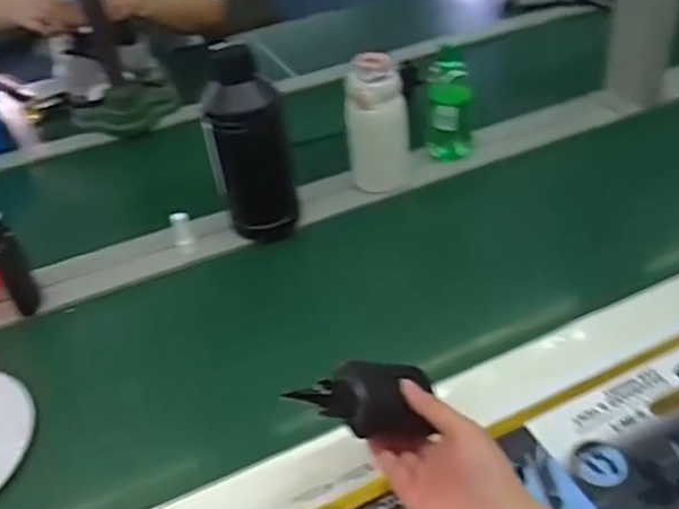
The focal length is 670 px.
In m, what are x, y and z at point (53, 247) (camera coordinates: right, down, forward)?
(-0.432, -0.011, 1.030)

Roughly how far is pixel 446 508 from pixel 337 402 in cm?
10.4

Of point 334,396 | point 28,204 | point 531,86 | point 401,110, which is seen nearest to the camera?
point 334,396

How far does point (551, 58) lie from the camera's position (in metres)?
1.490

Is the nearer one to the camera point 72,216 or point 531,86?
point 72,216

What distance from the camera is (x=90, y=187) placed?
1056mm

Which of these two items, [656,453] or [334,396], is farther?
[656,453]

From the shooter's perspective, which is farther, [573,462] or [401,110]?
[401,110]

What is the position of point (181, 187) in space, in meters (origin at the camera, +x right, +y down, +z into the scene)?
(-0.255, -0.108, 1.088)

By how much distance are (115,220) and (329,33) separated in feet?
3.509

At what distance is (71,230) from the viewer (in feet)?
3.420

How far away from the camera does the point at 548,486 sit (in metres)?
0.504

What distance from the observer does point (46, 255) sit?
1025 millimetres

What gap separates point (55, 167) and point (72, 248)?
0.126 metres

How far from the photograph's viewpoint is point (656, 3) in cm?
92.6

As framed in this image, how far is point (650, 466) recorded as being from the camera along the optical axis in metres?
0.504

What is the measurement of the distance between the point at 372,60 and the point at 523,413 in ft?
1.442

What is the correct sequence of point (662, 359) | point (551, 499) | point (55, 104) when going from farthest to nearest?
1. point (55, 104)
2. point (662, 359)
3. point (551, 499)

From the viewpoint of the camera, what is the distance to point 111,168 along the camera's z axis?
1064mm

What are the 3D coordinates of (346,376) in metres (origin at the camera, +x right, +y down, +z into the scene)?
(0.005, 0.084, 0.461)

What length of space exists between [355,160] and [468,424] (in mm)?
464

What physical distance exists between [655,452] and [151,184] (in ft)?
2.733

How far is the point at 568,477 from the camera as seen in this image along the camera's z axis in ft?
1.661
